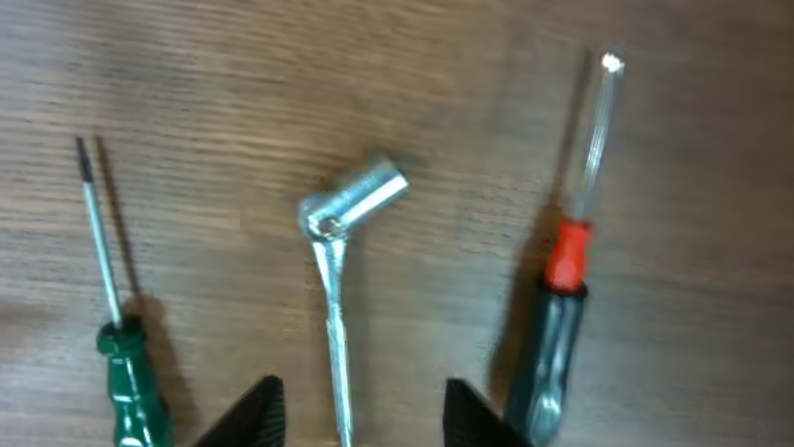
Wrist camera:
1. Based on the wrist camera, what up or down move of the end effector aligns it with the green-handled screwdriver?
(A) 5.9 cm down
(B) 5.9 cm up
A
